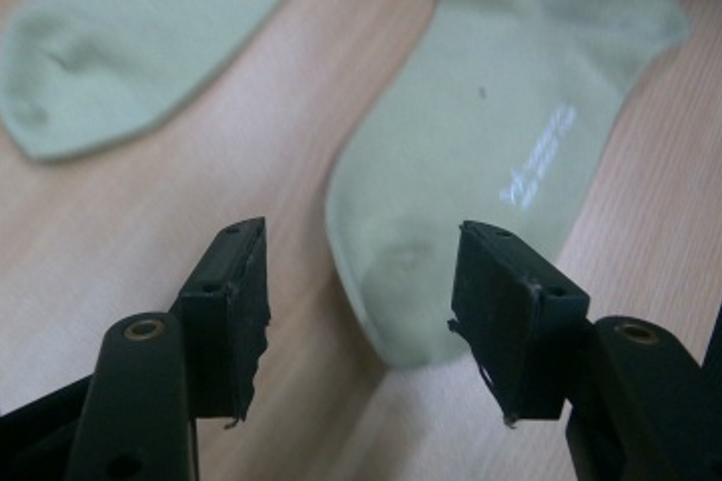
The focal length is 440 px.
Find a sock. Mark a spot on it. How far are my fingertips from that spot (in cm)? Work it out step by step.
Where the fingertips would meet: pixel (360, 269), depth ≈ 11.4 cm
Sock: pixel (474, 147), depth ≈ 15.3 cm
Ahead = object depth - fingertip depth = 15.3 - 11.4 = 3.9 cm
Right of the fingertips ≈ 4.4 cm
Down from the fingertips ≈ -4.0 cm
Distance = √(ahead² + right² + down²) = √(3.9² + 4.4² + (-4.0)²) = 7.1 cm
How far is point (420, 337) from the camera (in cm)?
13.1
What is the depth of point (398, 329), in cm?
13.1
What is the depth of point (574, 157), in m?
0.151
